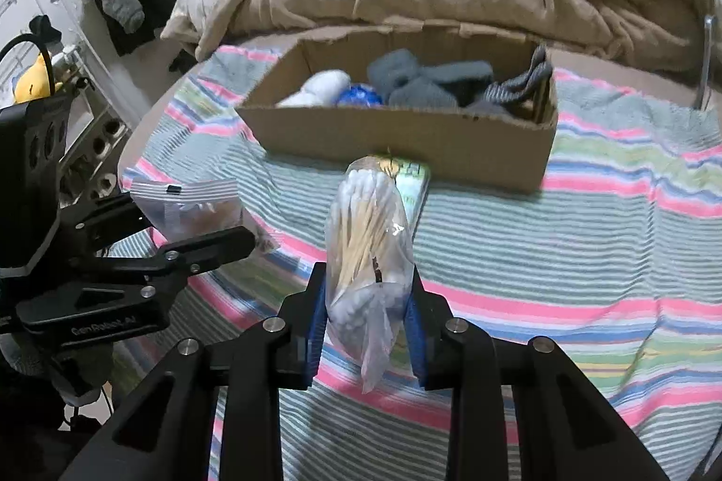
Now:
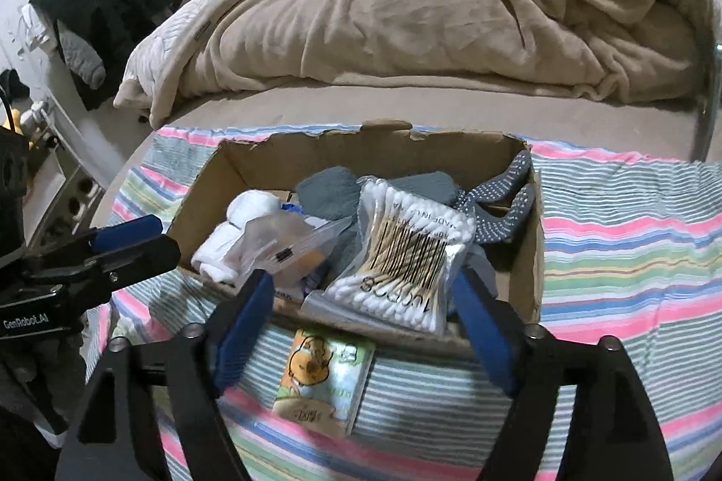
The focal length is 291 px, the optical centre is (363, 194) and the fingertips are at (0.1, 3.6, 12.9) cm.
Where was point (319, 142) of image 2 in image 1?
[388, 38]
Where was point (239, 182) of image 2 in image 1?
[307, 72]
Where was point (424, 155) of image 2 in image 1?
[467, 49]
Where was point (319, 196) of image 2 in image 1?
[388, 69]
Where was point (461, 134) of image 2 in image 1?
[494, 36]
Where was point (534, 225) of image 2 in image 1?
[549, 94]
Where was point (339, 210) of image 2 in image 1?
[404, 77]
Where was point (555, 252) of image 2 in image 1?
[566, 132]
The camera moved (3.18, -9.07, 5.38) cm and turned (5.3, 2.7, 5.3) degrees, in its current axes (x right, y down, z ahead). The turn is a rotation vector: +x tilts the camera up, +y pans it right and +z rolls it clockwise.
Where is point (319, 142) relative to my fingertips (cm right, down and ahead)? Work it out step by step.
Match in image 1: (388, 38)
Lens distortion: too large to triangulate
Estimated depth ~ 21.4 cm
Right of the camera = (x - centre x) * depth / focal length = (319 - 363) * 21.4 / 291 = -3.2 cm
Down from the camera = (y - centre y) * depth / focal length = (142 - 194) * 21.4 / 291 = -3.8 cm
From the fingertips = (right, down, depth) - fingertips = (-3.2, -3.8, 21.4) - (0.1, 3.6, 12.9) = (-3.3, -7.4, 8.5) cm
Between the fingers? no
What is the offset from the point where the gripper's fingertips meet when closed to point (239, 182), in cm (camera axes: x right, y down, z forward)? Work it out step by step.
Match in image 1: (307, 72)
Lens distortion: too large to triangulate
Estimated depth ~ 27.0 cm
Right of the camera ~ -12.4 cm
Down from the camera ~ -1.2 cm
From the fingertips = (right, down, depth) - fingertips = (-12.4, -1.2, 27.0) - (0.1, 3.6, 12.9) = (-12.5, -4.8, 14.1) cm
Between the fingers? no
